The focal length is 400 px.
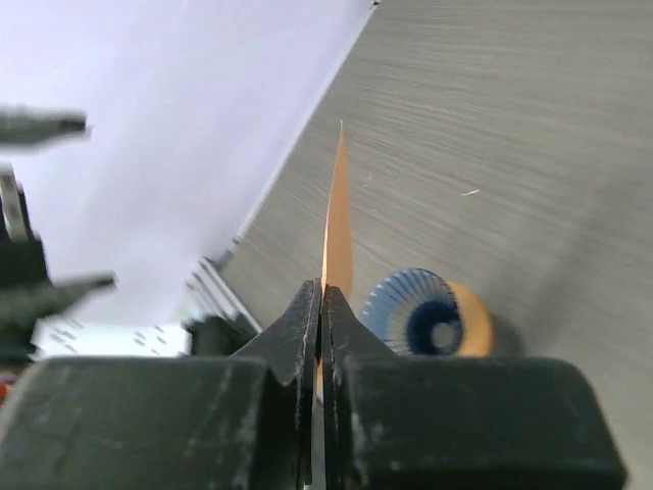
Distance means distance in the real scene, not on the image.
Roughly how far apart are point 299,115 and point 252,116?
117 mm

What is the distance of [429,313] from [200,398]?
37.5 centimetres

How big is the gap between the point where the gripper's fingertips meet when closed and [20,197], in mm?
258

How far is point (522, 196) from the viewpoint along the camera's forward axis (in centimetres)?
50.3

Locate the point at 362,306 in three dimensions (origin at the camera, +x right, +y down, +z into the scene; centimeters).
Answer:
(5.3, 9.5, 61.0)

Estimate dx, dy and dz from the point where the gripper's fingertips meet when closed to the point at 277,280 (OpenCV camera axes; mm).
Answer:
(-94, 49, 609)

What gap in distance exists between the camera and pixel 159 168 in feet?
2.585

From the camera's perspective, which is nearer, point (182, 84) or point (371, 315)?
point (371, 315)

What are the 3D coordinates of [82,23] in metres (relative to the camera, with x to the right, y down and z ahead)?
(-0.386, -0.346, 0.621)

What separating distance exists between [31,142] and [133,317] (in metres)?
0.744

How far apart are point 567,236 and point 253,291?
1.806 feet

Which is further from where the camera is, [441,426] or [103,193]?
[103,193]

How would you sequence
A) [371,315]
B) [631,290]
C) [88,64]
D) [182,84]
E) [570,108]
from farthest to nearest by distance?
[182,84] → [88,64] → [570,108] → [631,290] → [371,315]

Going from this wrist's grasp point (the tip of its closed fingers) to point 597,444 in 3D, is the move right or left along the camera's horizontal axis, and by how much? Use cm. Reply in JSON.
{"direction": "right", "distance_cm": 2.4}

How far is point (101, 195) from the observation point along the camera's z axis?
747mm

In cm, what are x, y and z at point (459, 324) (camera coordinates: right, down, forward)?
(12.1, 7.3, 36.7)

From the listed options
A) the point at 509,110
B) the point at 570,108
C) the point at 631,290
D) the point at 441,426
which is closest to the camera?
the point at 441,426

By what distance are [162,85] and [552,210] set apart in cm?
67.2

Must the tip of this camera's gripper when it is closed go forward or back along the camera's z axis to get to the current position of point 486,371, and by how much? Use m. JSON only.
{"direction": "back", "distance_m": 0.116}

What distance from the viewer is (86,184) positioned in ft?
2.373

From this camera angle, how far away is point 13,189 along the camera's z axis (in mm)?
275

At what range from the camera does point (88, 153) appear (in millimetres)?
704

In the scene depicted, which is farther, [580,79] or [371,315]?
[580,79]

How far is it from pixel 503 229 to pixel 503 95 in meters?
0.205

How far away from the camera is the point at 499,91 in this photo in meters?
0.575

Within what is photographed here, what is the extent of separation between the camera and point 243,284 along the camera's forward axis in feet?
2.699

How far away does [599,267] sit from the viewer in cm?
42.4
